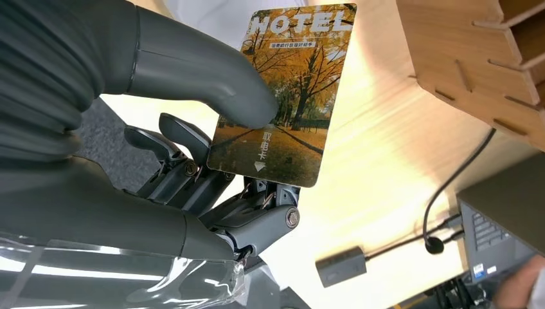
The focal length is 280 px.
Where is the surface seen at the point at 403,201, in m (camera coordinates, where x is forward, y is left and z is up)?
(0.368, -0.176, -0.058)

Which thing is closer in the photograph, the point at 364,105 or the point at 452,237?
the point at 364,105

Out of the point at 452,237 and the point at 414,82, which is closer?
the point at 414,82

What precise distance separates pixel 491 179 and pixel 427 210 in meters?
0.09

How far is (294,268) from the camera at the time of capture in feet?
1.33

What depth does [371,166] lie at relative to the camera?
0.34 m

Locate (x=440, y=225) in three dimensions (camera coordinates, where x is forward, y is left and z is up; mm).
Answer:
(396, -244, -97)

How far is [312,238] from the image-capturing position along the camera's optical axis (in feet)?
1.24

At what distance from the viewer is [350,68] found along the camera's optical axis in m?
0.27

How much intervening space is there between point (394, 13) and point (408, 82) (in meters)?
0.07

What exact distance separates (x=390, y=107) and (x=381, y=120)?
0.02 m

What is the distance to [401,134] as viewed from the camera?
0.32 metres

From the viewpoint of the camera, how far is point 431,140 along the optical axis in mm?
328

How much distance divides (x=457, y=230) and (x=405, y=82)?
0.26 m

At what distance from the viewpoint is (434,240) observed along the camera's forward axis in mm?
405

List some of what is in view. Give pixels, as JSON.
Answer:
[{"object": "card", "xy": [283, 96]}]

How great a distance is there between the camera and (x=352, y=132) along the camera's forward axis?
0.31m
